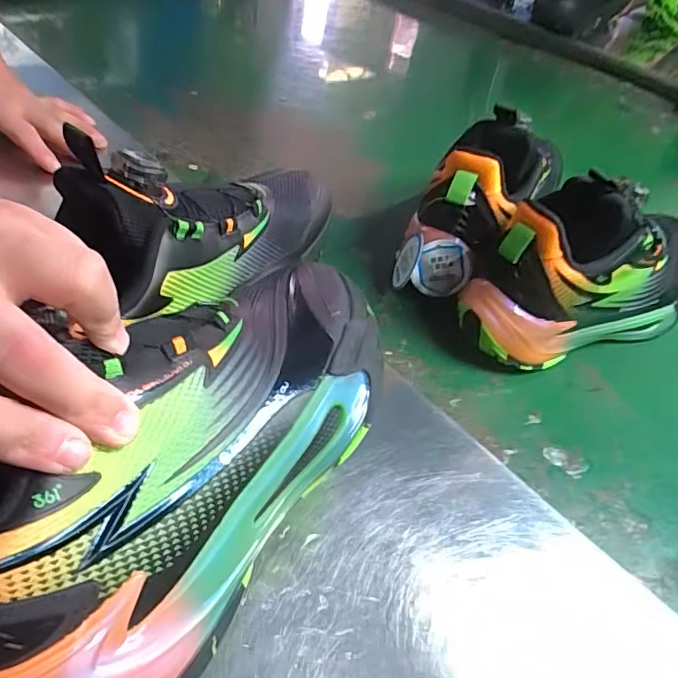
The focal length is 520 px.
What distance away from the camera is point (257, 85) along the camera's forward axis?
103.3 cm

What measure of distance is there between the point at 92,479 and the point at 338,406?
0.368 feet

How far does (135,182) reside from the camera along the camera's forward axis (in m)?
0.256

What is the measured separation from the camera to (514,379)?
43.4 cm

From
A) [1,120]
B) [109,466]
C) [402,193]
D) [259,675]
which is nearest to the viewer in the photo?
[109,466]

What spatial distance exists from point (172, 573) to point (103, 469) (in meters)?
0.045

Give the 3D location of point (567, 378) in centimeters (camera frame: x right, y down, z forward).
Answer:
(18.3, 3.5, 44.8)

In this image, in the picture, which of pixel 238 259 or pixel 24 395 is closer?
pixel 24 395

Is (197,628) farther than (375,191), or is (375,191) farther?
(375,191)

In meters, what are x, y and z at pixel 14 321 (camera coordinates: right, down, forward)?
(-0.095, -0.005, 0.140)

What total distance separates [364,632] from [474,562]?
7.6 cm

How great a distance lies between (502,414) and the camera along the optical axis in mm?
401

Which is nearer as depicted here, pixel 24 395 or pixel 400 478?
pixel 24 395

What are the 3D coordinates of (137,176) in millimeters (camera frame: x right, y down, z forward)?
(-102, -80, 256)

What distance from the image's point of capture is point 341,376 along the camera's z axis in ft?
0.789

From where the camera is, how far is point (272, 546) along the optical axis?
0.264 metres

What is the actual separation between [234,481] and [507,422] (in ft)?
0.852

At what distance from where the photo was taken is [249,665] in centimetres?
22.2

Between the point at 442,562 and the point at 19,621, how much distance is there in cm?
21.0

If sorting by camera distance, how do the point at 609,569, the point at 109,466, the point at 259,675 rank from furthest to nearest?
the point at 609,569, the point at 259,675, the point at 109,466

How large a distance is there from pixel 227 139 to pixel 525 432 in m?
0.520

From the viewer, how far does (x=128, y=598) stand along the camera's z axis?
158mm

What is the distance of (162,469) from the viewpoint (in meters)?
0.180
